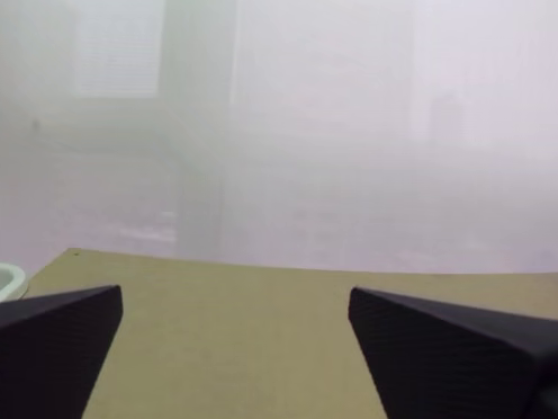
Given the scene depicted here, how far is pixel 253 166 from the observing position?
66.2 cm

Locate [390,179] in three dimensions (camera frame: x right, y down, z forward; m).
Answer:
(0.205, -0.053, 0.687)

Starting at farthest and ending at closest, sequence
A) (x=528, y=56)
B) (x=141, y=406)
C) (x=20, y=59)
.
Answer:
(x=528, y=56) → (x=20, y=59) → (x=141, y=406)

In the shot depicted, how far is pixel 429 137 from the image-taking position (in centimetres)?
67.5

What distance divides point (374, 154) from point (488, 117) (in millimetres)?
262

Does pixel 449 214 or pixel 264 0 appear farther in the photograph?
pixel 449 214

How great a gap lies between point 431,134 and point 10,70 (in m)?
0.81

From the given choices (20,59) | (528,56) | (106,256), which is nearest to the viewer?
(106,256)

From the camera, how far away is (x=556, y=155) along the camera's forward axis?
27.84 inches

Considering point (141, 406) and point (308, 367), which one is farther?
point (308, 367)

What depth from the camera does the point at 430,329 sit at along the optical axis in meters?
0.07

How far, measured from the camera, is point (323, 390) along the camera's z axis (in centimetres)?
28.0

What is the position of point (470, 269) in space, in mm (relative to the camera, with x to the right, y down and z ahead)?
(409, 127, 746)

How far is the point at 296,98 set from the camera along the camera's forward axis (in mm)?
640

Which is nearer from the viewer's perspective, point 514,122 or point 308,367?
point 308,367

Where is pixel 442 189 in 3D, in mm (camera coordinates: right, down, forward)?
(316, -36, 700)

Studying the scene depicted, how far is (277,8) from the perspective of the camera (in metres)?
0.60

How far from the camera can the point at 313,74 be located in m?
0.63

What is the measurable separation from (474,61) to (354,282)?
19.46 inches

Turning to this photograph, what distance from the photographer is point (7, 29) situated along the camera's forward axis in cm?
55.6

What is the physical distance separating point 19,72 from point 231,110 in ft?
1.38

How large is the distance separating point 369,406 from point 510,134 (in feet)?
2.16

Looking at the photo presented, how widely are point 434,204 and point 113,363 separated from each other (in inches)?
24.62
